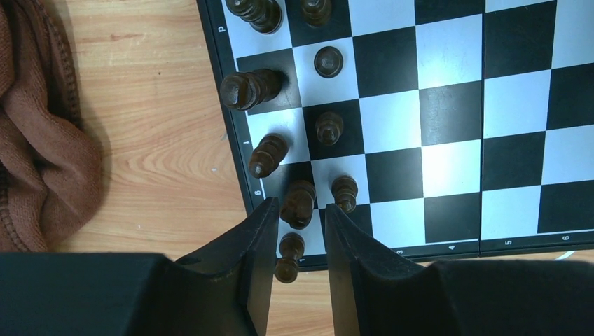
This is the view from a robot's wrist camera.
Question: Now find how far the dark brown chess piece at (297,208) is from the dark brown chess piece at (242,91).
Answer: 6.6 centimetres

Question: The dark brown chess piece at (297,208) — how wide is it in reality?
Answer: 1.6 centimetres

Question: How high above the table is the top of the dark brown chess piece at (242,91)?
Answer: 7.1 centimetres

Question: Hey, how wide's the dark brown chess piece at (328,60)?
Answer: 1.4 centimetres

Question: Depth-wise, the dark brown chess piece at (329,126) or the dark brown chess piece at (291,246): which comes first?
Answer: The dark brown chess piece at (329,126)

